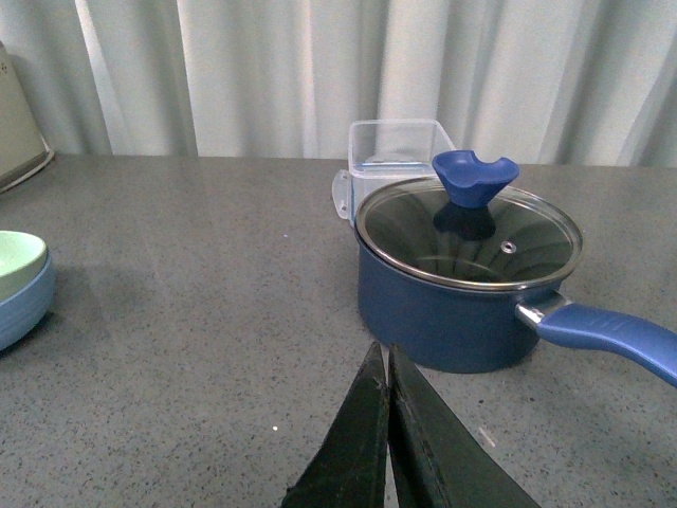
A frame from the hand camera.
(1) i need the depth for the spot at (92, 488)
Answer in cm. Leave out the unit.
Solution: 24
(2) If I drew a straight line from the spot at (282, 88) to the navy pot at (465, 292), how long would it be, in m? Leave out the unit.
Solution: 0.52
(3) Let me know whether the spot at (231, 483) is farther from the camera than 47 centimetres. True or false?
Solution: False
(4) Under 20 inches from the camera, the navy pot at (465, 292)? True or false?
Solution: True
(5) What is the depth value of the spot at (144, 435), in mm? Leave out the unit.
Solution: 272
